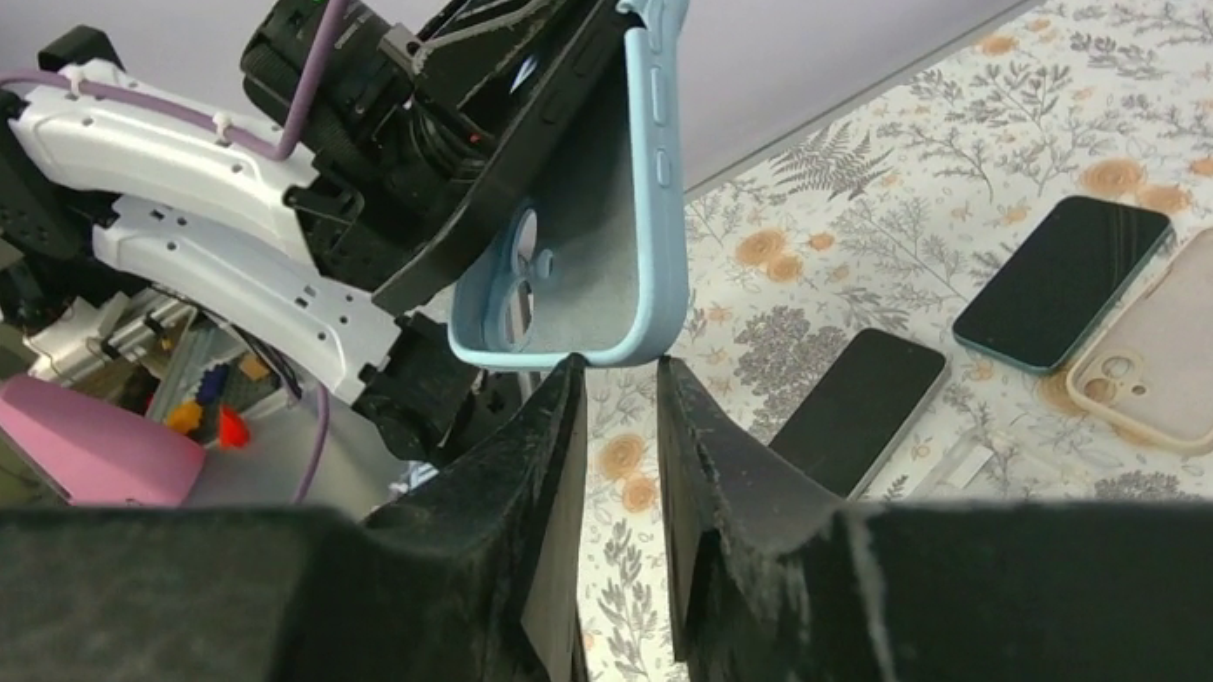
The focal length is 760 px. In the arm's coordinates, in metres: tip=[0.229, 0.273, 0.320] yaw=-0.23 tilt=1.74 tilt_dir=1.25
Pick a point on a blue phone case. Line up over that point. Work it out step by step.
Blue phone case: at (602, 272)
Where the gripper would land: (623, 369)
Offset right in the image ≈ -0.008 m
Offset up in the image ≈ 0.037 m
Image right, in the arm's axes = (cos(yaw), sin(yaw)) = (cos(-0.23), sin(-0.23)) = (0.974, -0.228)
Image up, in the arm's axes = (-sin(yaw), cos(yaw)) = (0.228, 0.974)
Move = offset right * image right + offset up * image up = -0.008 * (0.974, -0.228) + 0.037 * (0.228, 0.974) = (0.001, 0.038) m
Target = tip + move = (0.229, 0.273) + (0.001, 0.038) = (0.230, 0.311) m
Length of the move = sqrt(0.001^2 + 0.038^2) = 0.038 m
Lined up to begin with (within 0.02 m)? 0.038 >= 0.02, so no
